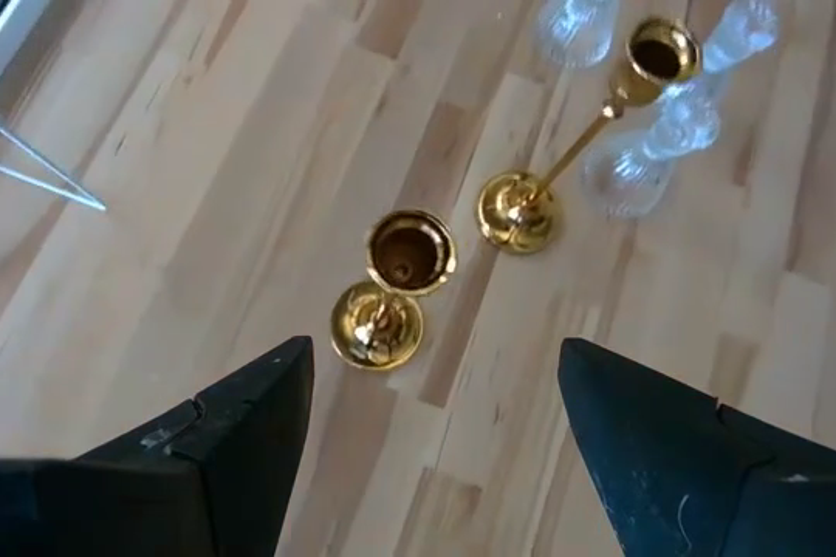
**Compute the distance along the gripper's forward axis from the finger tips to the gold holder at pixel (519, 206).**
roughly 28.1 cm

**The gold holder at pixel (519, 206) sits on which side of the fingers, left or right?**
right

